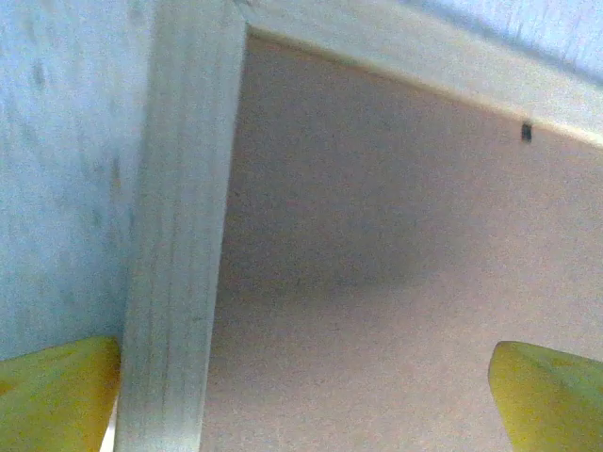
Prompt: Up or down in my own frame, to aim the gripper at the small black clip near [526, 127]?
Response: The gripper should go up.

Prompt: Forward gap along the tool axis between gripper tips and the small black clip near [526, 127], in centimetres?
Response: About 9.2 centimetres along the axis.

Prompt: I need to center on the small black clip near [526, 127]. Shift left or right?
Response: right

